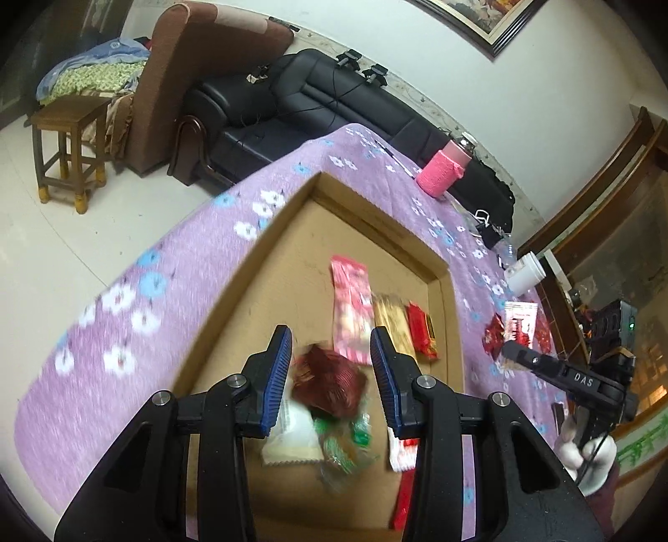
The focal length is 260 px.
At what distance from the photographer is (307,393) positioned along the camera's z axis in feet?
0.421

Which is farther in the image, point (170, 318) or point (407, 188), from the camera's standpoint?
point (407, 188)

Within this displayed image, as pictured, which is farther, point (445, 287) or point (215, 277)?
point (445, 287)

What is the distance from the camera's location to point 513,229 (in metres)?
1.697

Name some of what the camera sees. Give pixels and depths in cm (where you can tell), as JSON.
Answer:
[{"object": "black leather sofa", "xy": [334, 104], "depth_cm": 124.9}, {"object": "brown armchair", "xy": [200, 70], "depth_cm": 79.5}, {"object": "pale tiled floor", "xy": [50, 249]}, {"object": "small wooden stool", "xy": [69, 146]}]

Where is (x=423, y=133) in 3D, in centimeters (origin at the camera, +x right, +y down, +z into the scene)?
(54.7, -82.3, 129.0)

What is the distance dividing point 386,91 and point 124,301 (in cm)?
169.1

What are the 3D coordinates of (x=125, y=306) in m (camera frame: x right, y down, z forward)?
(-0.125, 0.021, 0.119)

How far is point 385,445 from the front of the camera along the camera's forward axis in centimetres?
15.7

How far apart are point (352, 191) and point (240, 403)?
0.800 ft

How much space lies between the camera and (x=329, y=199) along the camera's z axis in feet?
0.917

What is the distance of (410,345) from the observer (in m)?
0.220

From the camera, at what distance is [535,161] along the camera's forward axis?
1.307 metres

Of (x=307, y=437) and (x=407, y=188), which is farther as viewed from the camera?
(x=407, y=188)

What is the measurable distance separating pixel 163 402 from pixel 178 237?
14.1cm

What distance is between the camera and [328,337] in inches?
7.41

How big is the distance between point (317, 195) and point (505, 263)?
0.642 meters

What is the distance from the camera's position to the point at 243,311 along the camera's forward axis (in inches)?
6.43
